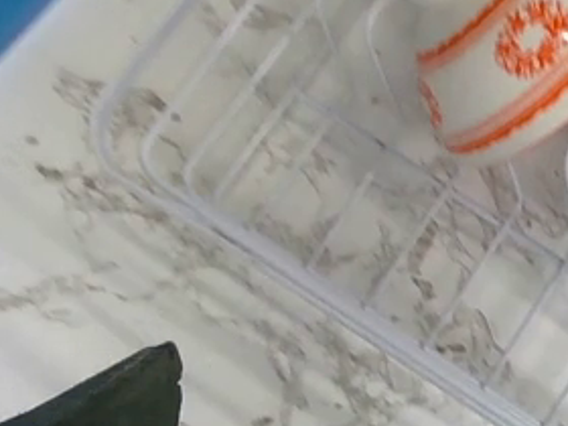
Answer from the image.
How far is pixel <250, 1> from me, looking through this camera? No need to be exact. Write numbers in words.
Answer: three hundred ninety-four millimetres
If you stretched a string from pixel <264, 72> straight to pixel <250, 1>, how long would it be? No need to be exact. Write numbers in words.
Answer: thirty-seven millimetres
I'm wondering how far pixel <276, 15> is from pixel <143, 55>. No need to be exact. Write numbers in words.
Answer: sixty-six millimetres
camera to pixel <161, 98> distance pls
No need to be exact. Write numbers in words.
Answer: three hundred eighty-nine millimetres
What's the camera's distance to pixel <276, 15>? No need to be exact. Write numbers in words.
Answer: three hundred ninety-two millimetres
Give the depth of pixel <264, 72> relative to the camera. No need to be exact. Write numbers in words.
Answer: three hundred eighty-three millimetres
